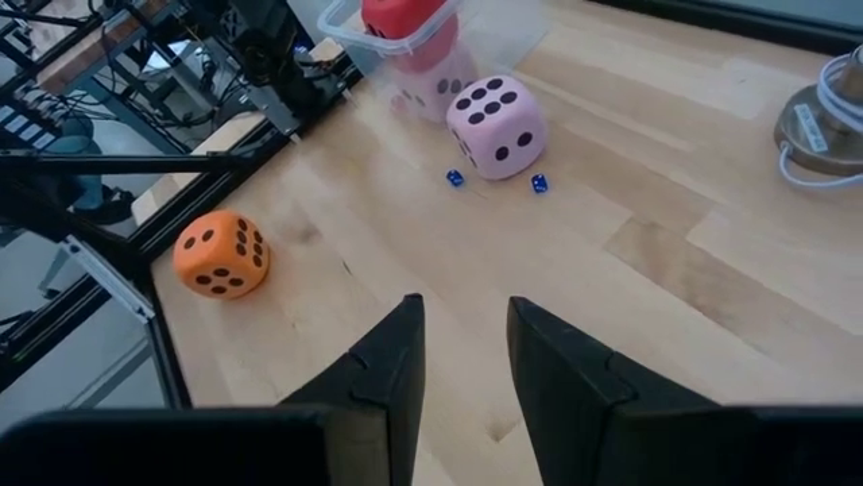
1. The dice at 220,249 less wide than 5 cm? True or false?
false
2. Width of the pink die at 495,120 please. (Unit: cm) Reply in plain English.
The real-world width of the pink die at 495,120 is close to 8.6 cm.
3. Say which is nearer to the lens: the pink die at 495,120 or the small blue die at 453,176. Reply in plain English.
Of the small blue die at 453,176 and the pink die at 495,120, the one nearer the lens is the pink die.
